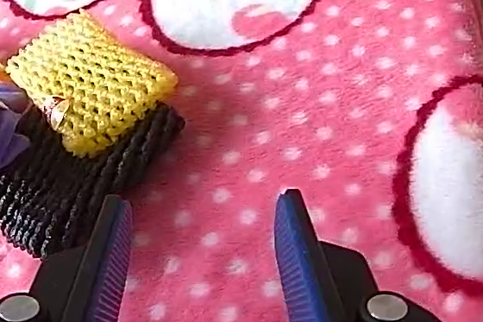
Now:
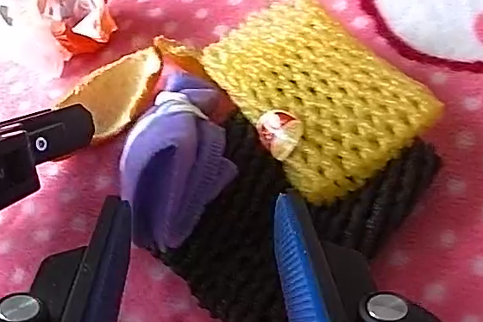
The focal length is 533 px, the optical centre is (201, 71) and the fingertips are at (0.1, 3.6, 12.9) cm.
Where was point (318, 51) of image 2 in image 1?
[86, 51]
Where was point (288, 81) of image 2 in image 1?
[63, 75]
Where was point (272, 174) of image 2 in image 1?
[55, 143]
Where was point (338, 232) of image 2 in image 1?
[95, 175]
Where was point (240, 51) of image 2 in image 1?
[32, 59]
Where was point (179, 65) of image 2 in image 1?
out of view
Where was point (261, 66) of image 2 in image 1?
[46, 67]
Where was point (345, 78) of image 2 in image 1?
[103, 67]
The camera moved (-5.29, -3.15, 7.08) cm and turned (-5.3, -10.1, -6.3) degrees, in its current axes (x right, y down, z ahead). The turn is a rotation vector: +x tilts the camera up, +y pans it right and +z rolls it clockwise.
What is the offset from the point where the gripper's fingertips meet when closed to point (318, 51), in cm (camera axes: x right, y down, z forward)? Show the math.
Match in image 1: (86, 51)
Lens distortion: small
With the camera's turn undone = (86, 51) rotated by (5.3, 10.1, 6.3) degrees = (187, -5)
Shift in x = 187 − 318 = -131 px
Pixels from centre = 187 − 201 = -14 px
Depth = (focal length × move right − pixels from centre × move ahead) / shift = (533 × (-5.29) − (-14) × 7.08) / (-131) = (-2819.57 − (-99.12)) / (-131) = -2720.45 / (-131) = 20.8 cm
Right of the camera = (x − centre x) × depth / focal length = (318 − 201) × 20.8 / 533 = 4.6 cm
Down from the camera = (y − centre y) × depth / focal length = (51 − 71) × 20.8 / 533 = -0.8 cm
Offset = (right, down, depth) − fingertips = (4.6, -0.8, 20.8) − (0.1, 3.6, 12.9) = (4.5, -4.4, 7.9) cm
Is that point where the fingertips would close? no
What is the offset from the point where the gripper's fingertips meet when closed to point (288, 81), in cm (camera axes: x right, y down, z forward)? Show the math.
Match in image 1: (63, 75)
Lens distortion: small
With the camera's turn undone = (63, 75) rotated by (5.3, 10.1, 6.3) degrees = (162, 16)
Shift in x = 162 − 288 = -126 px
Pixels from centre = 162 − 201 = -39 px
Depth = (focal length × move right − pixels from centre × move ahead) / shift = (533 × (-5.29) − (-39) × 7.08) / (-126) = (-2819.57 − (-276.12)) / (-126) = -2543.45 / (-126) = 20.2 cm
Right of the camera = (x − centre x) × depth / focal length = (288 − 201) × 20.2 / 533 = 3.3 cm
Down from the camera = (y − centre y) × depth / focal length = (81 − 71) × 20.2 / 533 = 0.4 cm
Offset = (right, down, depth) − fingertips = (3.3, 0.4, 20.2) − (0.1, 3.6, 12.9) = (3.2, -3.2, 7.3) cm
Is that point where the fingertips would close? no
